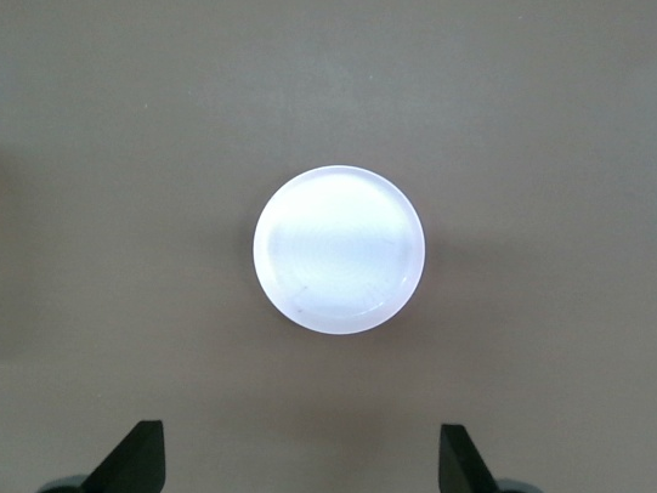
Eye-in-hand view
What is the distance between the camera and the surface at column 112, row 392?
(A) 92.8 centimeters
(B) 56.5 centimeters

(B) 56.5 centimeters

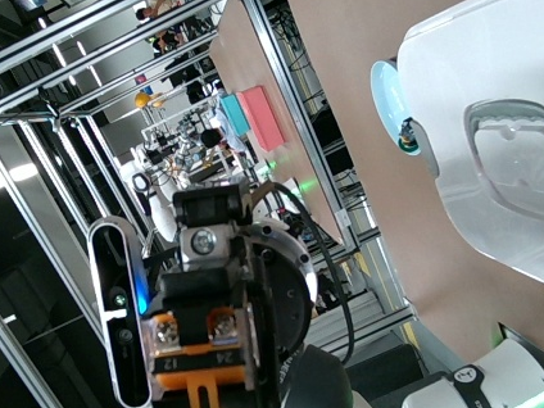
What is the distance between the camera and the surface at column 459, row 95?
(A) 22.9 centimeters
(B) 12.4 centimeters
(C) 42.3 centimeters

(C) 42.3 centimeters

